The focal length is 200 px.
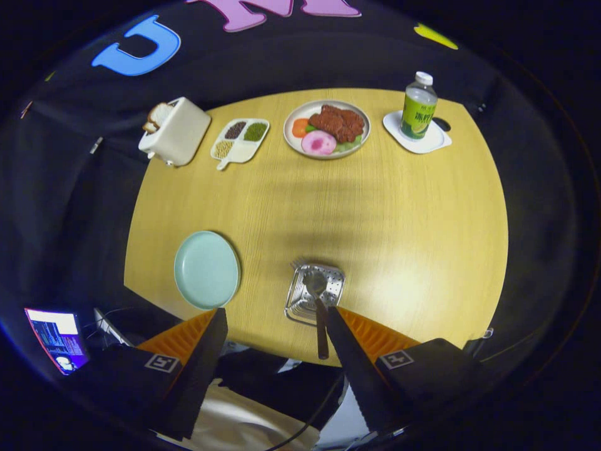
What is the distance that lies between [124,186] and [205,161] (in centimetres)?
72.0

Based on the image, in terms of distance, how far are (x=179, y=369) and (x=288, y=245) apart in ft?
1.180

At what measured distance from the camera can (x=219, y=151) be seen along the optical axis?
51.2 cm

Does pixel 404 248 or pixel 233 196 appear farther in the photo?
pixel 233 196

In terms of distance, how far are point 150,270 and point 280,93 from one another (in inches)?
31.52

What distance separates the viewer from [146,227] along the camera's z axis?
1.812 ft

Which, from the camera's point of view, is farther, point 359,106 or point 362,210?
point 359,106

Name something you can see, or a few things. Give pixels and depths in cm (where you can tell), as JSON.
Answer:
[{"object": "dark-handled spoon", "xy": [317, 305]}, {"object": "green-labelled bottle", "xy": [418, 106], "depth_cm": 25.9}, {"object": "round wooden table", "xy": [404, 213], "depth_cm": 36.6}, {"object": "white coaster", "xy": [418, 146], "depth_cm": 37.3}, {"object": "cream toaster", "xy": [176, 132], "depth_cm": 45.8}, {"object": "lit screen", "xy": [56, 339]}]

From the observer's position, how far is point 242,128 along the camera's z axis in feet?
1.690

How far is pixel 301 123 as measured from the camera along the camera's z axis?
0.461 meters

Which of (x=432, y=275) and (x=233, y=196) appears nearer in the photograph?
(x=432, y=275)

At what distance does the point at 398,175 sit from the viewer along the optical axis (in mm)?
387

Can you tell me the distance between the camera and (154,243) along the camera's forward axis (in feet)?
1.716

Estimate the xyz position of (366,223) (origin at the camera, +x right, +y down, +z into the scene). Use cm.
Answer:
(12.7, -0.6, 38.1)

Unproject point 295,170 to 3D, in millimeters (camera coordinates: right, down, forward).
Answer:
(-10, -144, 450)

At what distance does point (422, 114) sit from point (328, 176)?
0.847 ft

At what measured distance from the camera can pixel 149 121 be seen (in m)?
0.405

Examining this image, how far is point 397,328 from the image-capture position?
1.027ft
